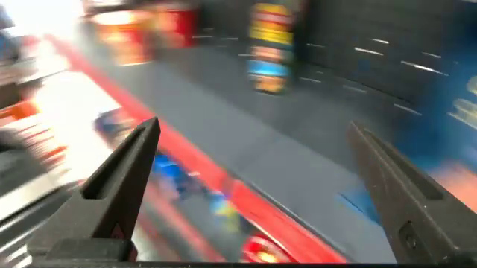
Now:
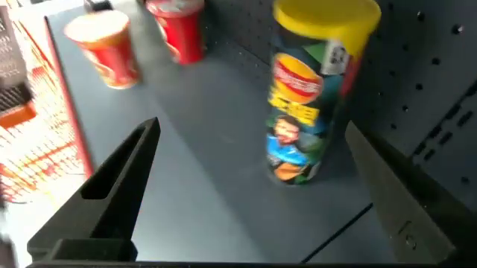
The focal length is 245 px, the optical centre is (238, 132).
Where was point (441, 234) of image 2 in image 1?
on the gripper
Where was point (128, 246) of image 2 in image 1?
on the gripper
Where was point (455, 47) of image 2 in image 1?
out of view
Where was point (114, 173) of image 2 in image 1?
on the gripper
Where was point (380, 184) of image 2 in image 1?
on the gripper
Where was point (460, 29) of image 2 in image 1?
out of view
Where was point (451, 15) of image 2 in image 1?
out of view
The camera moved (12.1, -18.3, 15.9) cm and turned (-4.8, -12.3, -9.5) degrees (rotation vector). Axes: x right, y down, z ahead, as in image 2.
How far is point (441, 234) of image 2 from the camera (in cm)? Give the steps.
In image 1: it moves with the camera, so can't triangulate
Depth by eye ≈ 6.5 cm
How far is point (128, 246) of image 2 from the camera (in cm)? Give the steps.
In image 1: it moves with the camera, so can't triangulate
Depth by eye ≈ 6.5 cm
